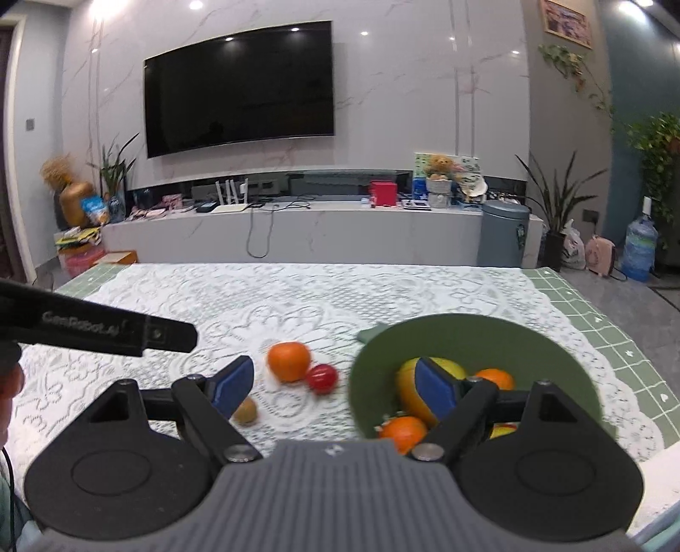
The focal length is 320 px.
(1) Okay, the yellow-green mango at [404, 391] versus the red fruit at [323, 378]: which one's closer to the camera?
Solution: The yellow-green mango
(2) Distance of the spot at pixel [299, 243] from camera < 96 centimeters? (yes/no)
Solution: No
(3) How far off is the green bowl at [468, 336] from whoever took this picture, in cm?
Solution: 28.4 centimeters
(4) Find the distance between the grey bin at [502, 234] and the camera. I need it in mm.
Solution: 1366 millimeters
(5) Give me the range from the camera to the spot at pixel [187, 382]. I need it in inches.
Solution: 3.4 inches
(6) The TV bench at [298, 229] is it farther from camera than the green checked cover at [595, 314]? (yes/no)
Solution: Yes
